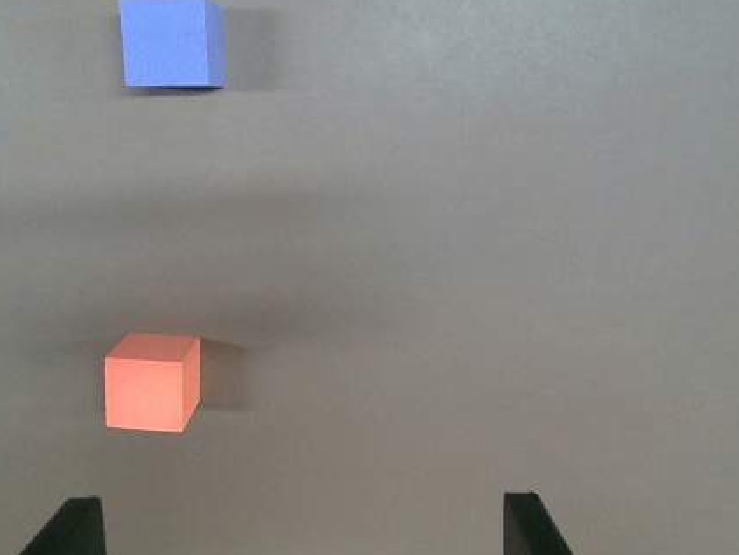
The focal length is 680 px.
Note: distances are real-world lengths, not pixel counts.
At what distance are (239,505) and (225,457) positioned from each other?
0.050 metres

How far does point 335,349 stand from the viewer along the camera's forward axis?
0.589m

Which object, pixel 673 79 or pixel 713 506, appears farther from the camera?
pixel 713 506

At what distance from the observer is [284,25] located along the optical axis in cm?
51.4

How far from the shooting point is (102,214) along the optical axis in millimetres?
554

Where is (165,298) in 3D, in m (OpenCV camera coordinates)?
(-0.175, 0.018, 0.575)

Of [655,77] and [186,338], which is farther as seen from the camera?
[186,338]

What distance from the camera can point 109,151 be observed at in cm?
54.0

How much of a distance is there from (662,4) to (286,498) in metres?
0.523

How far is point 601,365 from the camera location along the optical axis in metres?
0.594

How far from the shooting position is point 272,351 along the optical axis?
589 millimetres

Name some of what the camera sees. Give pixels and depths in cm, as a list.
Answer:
- orange block [151, 380]: 53.1 cm
- purple block [168, 41]: 45.8 cm

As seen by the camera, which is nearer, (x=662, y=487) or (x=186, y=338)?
(x=186, y=338)

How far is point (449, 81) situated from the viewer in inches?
20.77

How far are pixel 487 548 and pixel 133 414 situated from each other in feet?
1.148

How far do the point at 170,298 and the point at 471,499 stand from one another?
328 mm

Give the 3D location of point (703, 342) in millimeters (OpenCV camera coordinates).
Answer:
(286, 55, 589)

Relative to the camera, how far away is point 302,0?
1.672 feet
